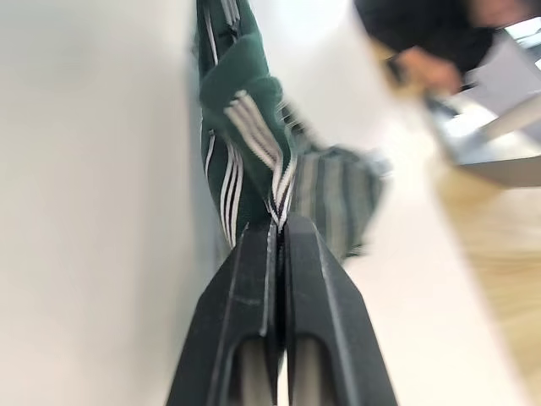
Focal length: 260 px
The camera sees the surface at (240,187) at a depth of 0.094 m.
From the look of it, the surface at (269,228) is 0.076 m from the camera.
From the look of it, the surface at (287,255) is 0.068 m from the camera.
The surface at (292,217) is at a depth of 0.079 m.
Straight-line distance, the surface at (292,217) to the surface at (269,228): 0.008 m.
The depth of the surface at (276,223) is 0.079 m.
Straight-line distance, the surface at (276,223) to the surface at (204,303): 0.031 m.
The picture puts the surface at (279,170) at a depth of 0.082 m.
